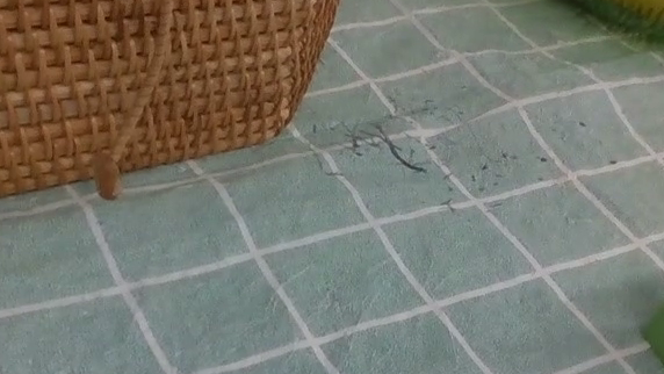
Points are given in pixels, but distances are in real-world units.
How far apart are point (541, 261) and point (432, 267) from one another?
46 mm

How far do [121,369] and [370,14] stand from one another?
0.27m

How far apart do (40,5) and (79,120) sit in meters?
0.05

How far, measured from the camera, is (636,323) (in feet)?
1.28

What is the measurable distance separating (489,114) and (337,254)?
0.13 m

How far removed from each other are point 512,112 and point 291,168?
0.405ft

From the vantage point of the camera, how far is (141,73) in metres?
0.34

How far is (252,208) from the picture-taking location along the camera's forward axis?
1.275 feet

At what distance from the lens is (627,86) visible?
526 mm

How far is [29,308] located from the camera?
0.33 m

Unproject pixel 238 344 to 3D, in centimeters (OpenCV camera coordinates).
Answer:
(-3.0, 5.1, 33.4)

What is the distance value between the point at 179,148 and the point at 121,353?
8.9 centimetres

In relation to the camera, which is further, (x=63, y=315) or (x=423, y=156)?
(x=423, y=156)

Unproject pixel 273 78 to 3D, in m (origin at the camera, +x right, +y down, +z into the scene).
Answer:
(-0.021, -0.040, 0.385)

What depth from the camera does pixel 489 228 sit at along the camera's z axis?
0.41 m

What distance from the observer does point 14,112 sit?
1.064ft

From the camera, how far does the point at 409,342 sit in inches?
13.95

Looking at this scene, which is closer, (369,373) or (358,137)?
(369,373)

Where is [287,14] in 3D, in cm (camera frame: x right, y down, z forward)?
(-1.6, -5.9, 36.7)

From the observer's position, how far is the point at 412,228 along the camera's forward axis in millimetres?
404

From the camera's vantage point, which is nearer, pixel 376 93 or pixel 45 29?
pixel 45 29
